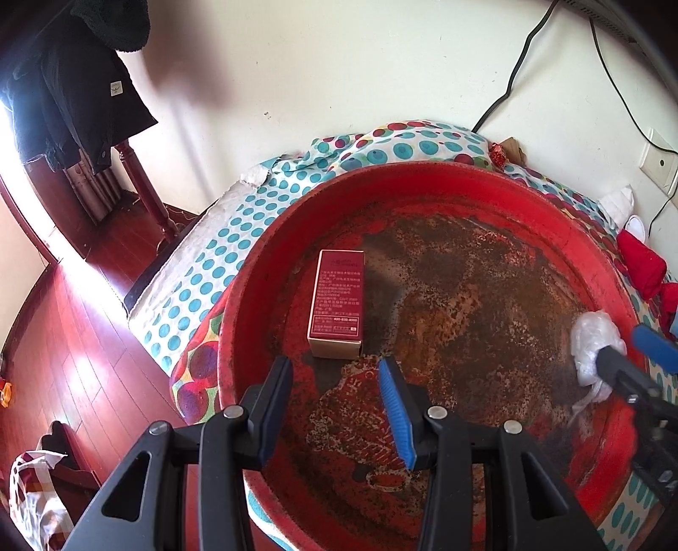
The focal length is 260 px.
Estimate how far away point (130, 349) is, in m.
0.854
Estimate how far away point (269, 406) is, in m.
0.080
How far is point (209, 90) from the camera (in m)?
0.502
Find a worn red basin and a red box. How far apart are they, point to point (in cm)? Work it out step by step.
Worn red basin: at (424, 187), depth ≈ 23.8 cm
Red box: at (337, 310), depth ≈ 14.4 cm
Offset in the image plane ≈ 14.7 cm
Depth offset = 23.8 - 14.4 = 9.4 cm
Total distance = √(offset in the image plane² + depth offset²) = √(14.7² + 9.4²) = 17.4 cm
